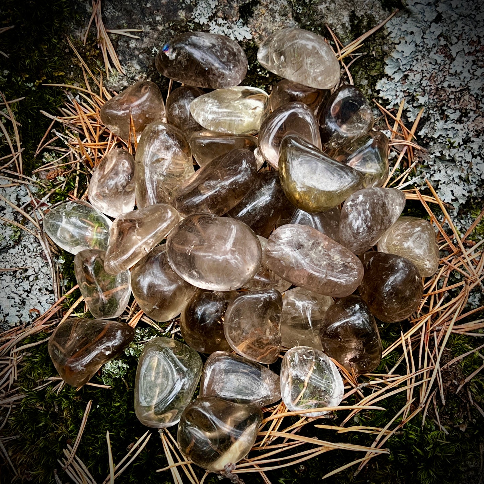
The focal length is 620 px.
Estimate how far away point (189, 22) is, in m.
0.207
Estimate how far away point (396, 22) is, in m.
0.204
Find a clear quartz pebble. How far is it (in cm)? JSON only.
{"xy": [165, 382], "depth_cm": 18.8}
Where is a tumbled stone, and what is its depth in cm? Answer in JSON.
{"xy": [313, 260], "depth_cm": 18.2}
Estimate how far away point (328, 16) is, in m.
0.206
